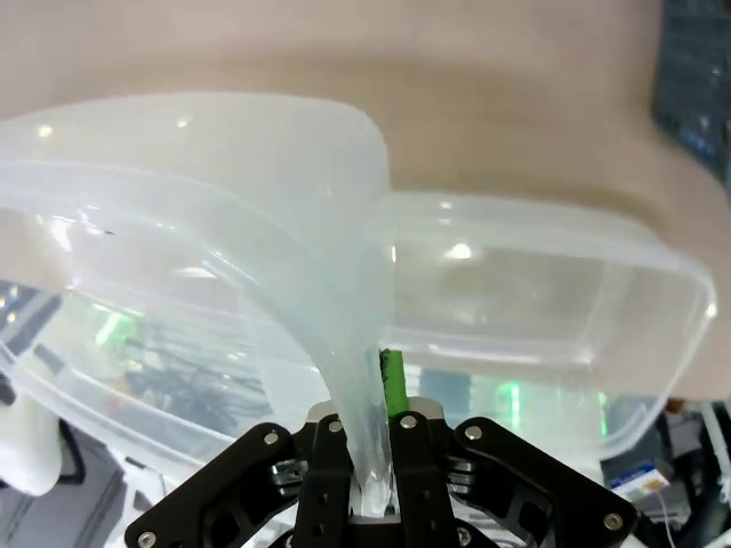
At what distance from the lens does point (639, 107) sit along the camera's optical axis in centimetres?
23.7

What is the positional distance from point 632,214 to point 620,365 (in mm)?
174

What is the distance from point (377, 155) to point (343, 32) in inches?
3.76

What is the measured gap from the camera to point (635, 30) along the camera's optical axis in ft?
0.675

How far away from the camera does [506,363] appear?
395 millimetres

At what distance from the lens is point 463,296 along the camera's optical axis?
360 mm

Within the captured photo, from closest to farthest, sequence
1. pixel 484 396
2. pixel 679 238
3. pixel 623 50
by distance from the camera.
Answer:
pixel 623 50 < pixel 679 238 < pixel 484 396

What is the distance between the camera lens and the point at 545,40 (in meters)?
0.229

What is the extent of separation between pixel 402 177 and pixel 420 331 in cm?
15.4

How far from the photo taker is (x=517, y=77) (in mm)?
248

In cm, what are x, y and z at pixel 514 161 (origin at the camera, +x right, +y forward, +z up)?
(10.9, 28.3, 8.8)

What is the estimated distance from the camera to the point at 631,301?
12.88 inches

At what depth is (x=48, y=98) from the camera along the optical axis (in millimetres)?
311

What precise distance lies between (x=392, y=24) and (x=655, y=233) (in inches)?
10.36

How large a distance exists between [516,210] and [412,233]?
8.5 cm

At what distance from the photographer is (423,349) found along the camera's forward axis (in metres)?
0.404

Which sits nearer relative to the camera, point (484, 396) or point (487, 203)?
point (487, 203)

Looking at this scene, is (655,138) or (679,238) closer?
(655,138)

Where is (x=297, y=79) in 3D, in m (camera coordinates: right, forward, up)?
(-0.050, 0.277, 0.149)

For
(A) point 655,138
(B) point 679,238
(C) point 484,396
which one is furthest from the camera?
(C) point 484,396

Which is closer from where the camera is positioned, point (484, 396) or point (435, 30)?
point (435, 30)

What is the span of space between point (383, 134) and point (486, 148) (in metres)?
0.076

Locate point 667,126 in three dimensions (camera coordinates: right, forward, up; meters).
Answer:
(0.209, 0.220, 0.108)
